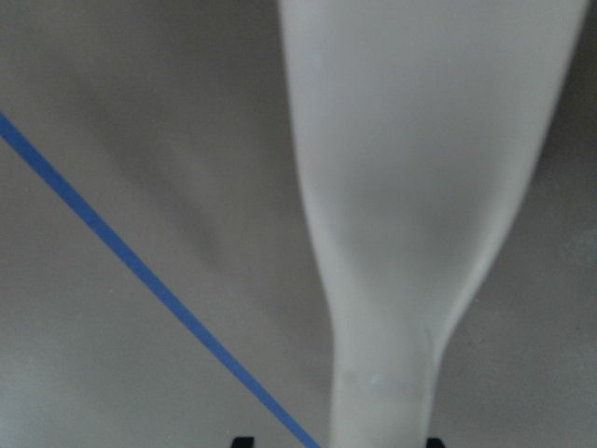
- the camera and the spot at pixel x=363, y=266 more than 8cm apart? Write 1 for yes and 0 for no.
- 1
- How far is the spot at pixel x=395, y=166 located from the spot at pixel x=194, y=212?
- Between the spot at pixel x=395, y=166 and the spot at pixel x=194, y=212, the distance is 7.7cm.
- how far the spot at pixel x=131, y=205 from the spot at pixel x=338, y=61
- Measured in 3D, the distance from the spot at pixel x=131, y=205 to the spot at pixel x=338, y=61 is 9.9cm.
- the spot at pixel x=464, y=360 further than 10cm from cam
Write 1 for yes and 0 for no.
- 1
